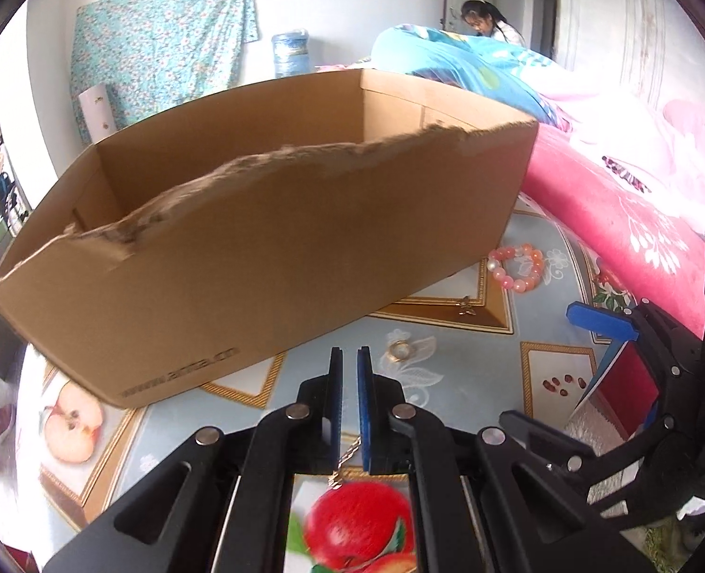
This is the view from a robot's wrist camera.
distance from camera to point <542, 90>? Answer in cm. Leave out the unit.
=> 41.0
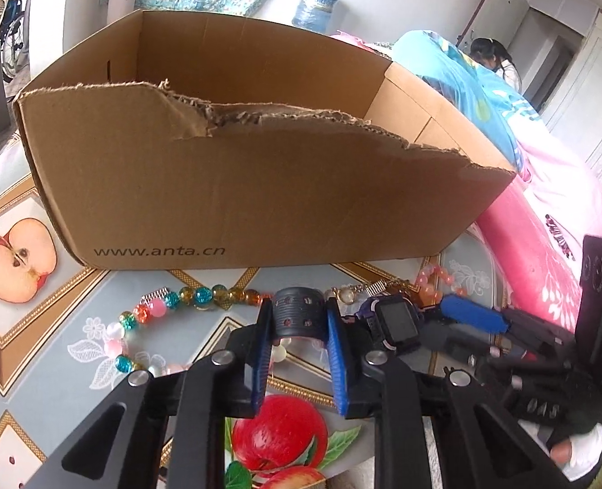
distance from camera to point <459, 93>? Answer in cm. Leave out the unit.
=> 43.4
